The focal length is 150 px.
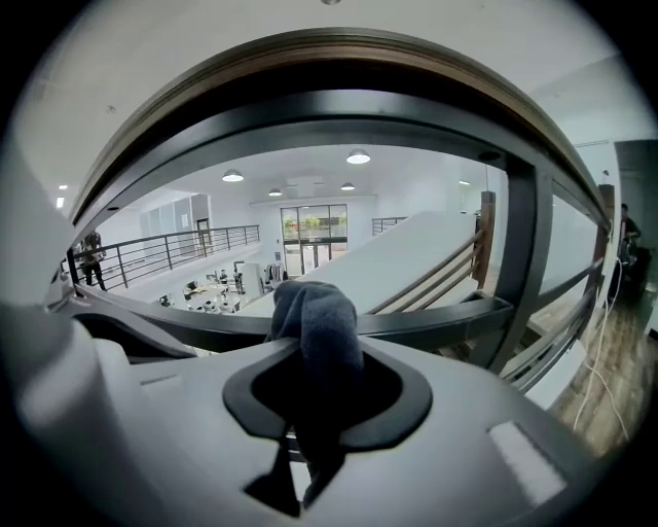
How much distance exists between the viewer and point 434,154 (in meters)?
2.30

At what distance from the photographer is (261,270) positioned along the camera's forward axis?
26.097 ft

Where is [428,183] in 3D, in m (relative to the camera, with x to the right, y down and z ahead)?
(2.005, -1.604, 2.761)

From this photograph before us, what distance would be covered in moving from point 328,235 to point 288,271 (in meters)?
2.93

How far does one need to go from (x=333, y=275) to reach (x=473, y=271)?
5.911ft

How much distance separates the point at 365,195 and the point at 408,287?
6101 millimetres

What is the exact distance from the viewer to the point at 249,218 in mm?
6854

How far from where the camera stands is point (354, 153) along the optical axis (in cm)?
280.7

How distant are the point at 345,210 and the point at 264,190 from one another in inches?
158.08

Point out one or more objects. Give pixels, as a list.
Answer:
- dark grey cloth [316, 319]

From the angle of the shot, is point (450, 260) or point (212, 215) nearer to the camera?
point (450, 260)

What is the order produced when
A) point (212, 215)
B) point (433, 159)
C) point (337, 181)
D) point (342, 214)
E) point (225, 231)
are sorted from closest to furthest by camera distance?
1. point (433, 159)
2. point (212, 215)
3. point (225, 231)
4. point (337, 181)
5. point (342, 214)

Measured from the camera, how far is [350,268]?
1.64 metres

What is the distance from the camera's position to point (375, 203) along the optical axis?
22.743 feet

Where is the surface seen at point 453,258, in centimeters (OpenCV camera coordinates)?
(141.8, -1.5, 154.4)

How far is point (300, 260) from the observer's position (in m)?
8.16

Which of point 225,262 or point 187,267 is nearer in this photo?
point 187,267

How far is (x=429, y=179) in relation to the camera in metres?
2.69
